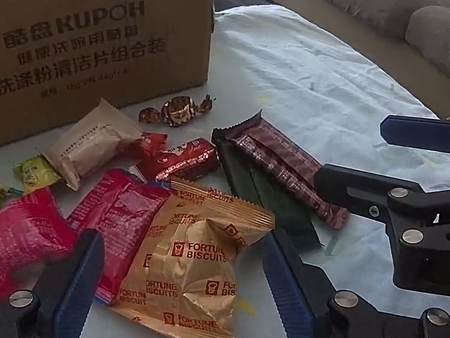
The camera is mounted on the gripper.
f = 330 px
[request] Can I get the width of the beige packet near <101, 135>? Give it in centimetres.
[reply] 3.4cm, roughly.
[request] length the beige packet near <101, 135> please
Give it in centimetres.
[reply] Looks like 5.9cm.
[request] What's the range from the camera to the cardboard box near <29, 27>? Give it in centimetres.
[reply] Maybe 19.3cm.
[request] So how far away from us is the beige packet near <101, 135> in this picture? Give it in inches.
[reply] 8.4in or so.
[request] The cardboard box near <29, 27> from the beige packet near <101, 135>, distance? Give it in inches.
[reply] I get 3.5in.
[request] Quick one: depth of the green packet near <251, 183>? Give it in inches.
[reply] The camera is 7.9in from the green packet near <251, 183>.
